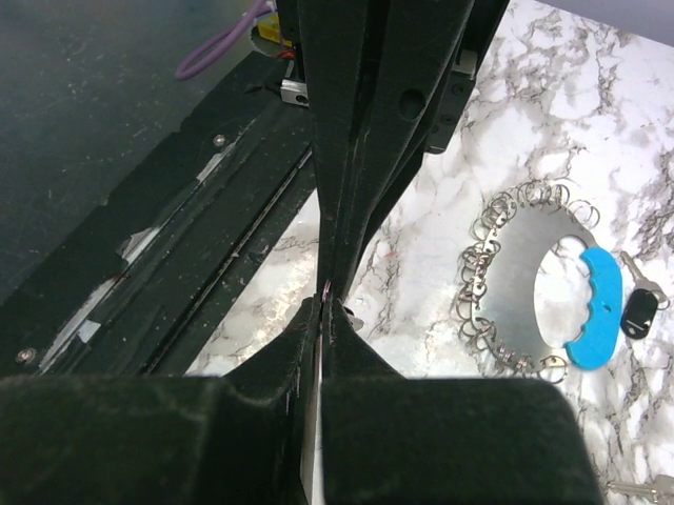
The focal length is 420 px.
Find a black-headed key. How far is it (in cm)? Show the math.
Pixel: (639, 312)
Endpoints: (625, 308), (653, 319)
Apparent size = √((653 − 625)² + (319 − 308)²) = 30 px
Real size ≈ 2.3 cm
Distance = focal length × real size / apparent size = 420 × 2.3 / 30 = 32.2 cm
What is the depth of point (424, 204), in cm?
38.5
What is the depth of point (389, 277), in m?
0.35
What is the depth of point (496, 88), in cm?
47.1
